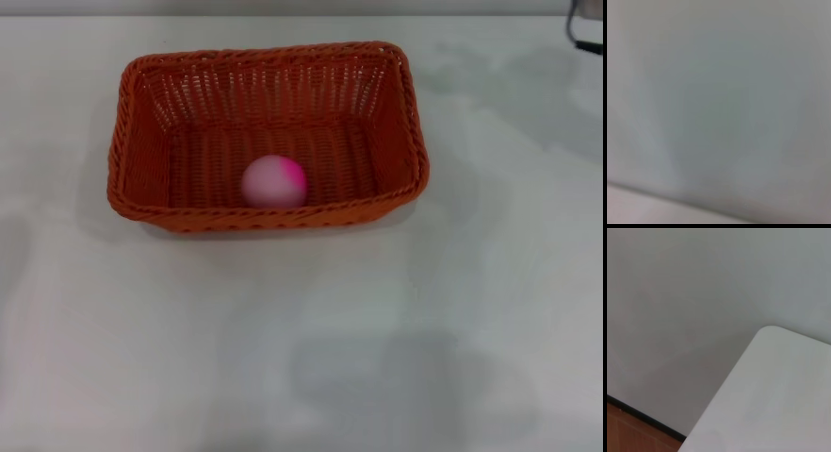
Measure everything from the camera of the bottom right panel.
What depth does the camera see the grey wall at (682, 297) at in cm? Digits only.
53.0

Tell me the distance from the camera to the spot at (764, 444). Measure in cm. Digits only.
32.8

Calculate the distance from the grey wall at (682, 297) to the table at (789, 395). Measure in cm. Digits only.
27.0

What's the z-distance of the table at (789, 395) from the camera in cm? Digits only.
37.3

Measure how far the spot at (773, 264) and the spot at (617, 252) are from each other. Measure in cm. Digits only.
29.4

